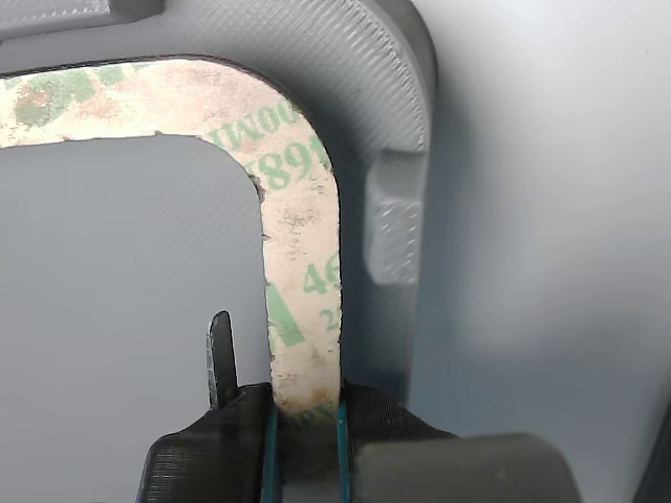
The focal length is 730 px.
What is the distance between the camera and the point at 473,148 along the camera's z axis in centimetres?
16.4

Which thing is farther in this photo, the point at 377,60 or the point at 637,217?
the point at 637,217

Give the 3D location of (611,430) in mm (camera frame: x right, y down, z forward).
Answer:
(79, 49, 198)

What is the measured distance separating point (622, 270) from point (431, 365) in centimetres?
5.8

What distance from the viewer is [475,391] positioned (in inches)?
7.68

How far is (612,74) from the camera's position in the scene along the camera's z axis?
0.494 ft

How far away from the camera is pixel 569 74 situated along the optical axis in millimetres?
152

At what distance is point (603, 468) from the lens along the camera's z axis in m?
0.21

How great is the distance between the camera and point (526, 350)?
0.19 meters

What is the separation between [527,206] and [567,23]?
1.82 inches

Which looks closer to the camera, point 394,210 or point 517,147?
point 394,210

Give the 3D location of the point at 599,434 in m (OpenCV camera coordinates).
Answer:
(0.075, 0.050, 0.199)

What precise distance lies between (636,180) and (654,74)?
0.089 ft

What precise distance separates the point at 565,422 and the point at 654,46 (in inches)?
4.34

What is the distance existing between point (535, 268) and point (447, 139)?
4.0 centimetres

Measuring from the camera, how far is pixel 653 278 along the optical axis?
0.566 feet

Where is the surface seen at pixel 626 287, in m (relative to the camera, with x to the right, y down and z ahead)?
(0.072, 0.005, 0.175)

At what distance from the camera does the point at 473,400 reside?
19.7 cm

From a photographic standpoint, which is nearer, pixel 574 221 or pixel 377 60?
pixel 377 60

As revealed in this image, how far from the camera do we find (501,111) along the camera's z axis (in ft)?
0.52

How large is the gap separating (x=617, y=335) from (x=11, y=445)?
174mm
